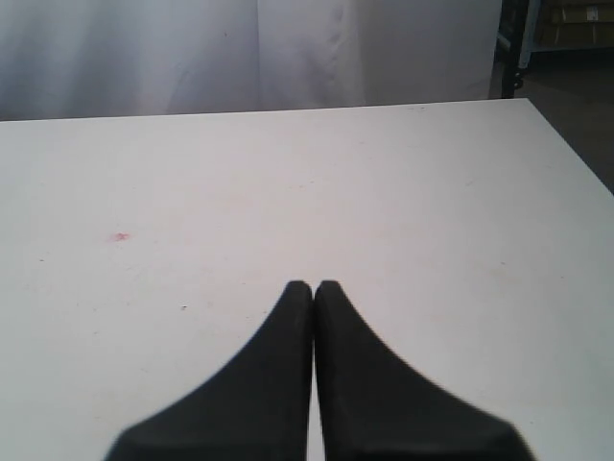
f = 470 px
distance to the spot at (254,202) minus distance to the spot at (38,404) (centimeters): 18.1
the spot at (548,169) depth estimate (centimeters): 50.6
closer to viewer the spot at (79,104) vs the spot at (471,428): spot at (471,428)
